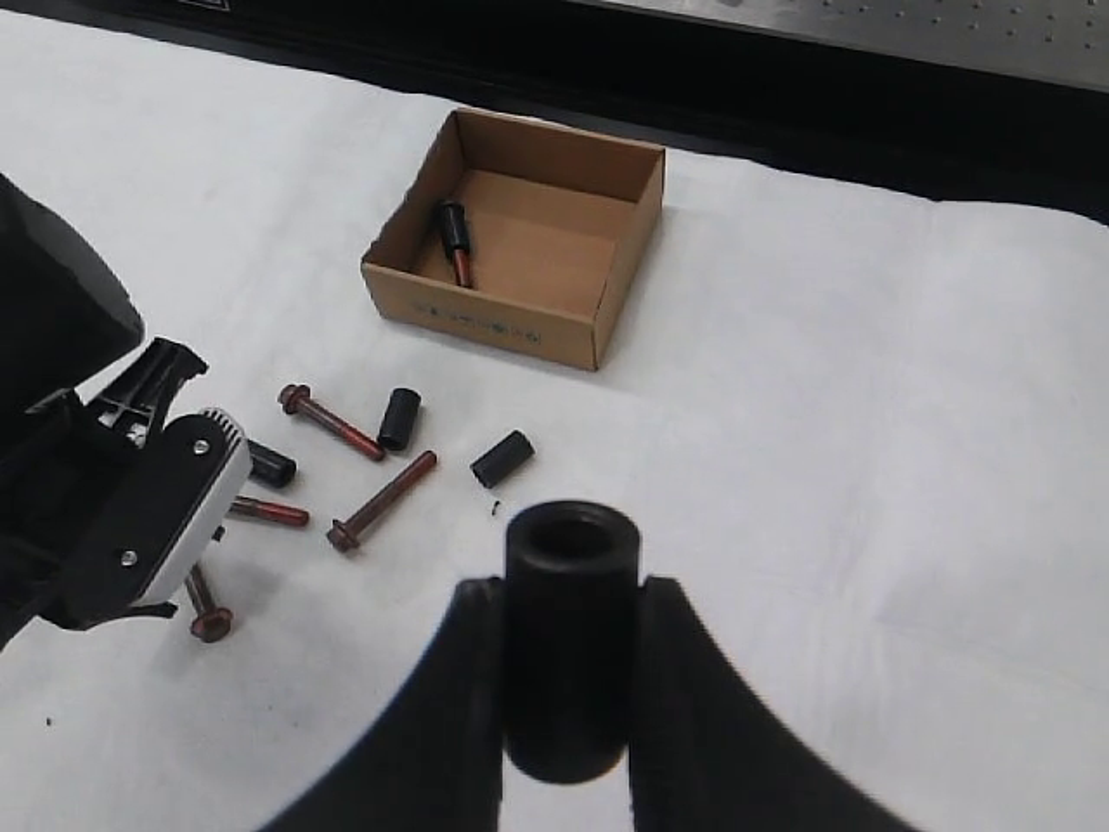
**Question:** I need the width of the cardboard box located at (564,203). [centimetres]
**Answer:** around 15.3 cm

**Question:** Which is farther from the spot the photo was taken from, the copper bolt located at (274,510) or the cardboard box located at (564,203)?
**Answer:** the cardboard box

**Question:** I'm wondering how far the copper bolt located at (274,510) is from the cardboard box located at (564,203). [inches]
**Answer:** around 10.6 in

